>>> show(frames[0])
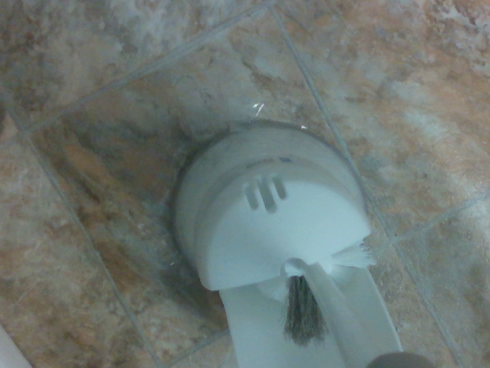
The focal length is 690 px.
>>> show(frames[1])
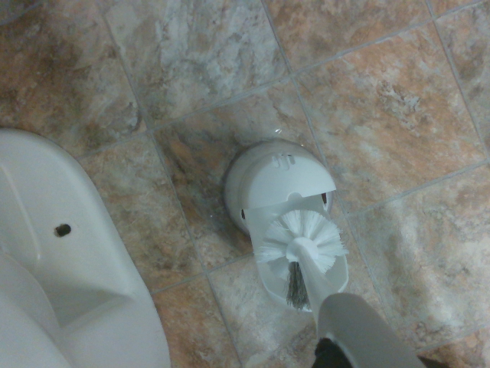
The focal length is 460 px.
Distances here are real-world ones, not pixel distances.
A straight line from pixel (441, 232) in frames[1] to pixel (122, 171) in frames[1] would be 42.2 centimeters long.
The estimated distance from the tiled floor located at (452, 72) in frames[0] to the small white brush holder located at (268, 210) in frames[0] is 23.6 centimeters.
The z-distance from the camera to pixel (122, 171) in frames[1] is 60.5 centimeters.
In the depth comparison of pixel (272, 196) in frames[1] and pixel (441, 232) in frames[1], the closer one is pixel (272, 196) in frames[1].
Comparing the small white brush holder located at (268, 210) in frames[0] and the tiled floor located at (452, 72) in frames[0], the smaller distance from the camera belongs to the small white brush holder.
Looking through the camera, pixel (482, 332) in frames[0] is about 52.1 centimeters away.
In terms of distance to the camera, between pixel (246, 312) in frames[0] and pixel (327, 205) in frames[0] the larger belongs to pixel (246, 312) in frames[0].
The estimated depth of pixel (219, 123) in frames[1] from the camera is 60.7 centimeters.
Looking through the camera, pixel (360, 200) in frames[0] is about 51.0 centimeters away.
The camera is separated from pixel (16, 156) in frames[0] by 50.6 centimeters.
